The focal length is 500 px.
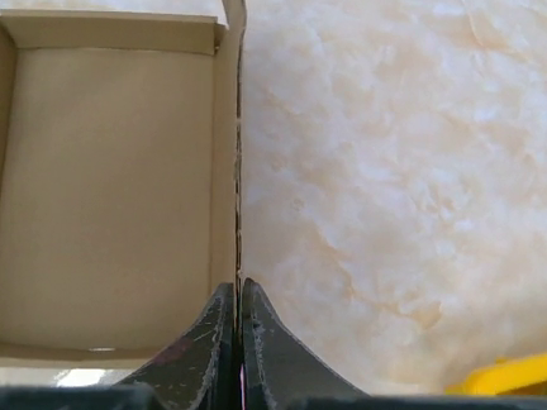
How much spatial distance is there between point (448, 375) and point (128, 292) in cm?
20.1

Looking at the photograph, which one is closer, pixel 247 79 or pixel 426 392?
pixel 426 392

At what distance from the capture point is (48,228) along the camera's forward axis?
29.1 cm

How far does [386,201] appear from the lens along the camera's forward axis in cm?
32.7

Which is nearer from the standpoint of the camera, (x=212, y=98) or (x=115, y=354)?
(x=115, y=354)

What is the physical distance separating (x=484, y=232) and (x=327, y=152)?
0.116m

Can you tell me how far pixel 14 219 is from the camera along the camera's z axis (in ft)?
0.949

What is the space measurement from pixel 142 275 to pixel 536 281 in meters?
0.253

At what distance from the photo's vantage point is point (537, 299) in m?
0.325

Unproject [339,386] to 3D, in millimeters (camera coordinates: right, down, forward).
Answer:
(10, 28, 77)

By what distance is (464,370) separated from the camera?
0.306m

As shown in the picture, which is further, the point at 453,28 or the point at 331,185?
the point at 453,28

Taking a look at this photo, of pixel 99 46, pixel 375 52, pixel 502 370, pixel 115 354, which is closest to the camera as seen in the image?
pixel 502 370

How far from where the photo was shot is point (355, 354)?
0.980 feet

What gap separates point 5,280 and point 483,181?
309mm

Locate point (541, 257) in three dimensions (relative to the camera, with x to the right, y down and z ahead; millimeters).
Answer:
(177, 35, 333)

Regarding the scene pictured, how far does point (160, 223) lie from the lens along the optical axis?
0.299m

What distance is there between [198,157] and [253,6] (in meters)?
0.119

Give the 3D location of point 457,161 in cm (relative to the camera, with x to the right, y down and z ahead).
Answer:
(12.5, -2.9, 34.2)

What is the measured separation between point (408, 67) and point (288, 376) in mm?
315

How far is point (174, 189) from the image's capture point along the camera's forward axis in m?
0.305

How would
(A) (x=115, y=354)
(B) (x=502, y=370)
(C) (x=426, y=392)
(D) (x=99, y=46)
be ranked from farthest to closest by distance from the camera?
(D) (x=99, y=46)
(C) (x=426, y=392)
(A) (x=115, y=354)
(B) (x=502, y=370)

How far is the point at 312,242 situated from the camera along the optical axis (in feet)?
1.026
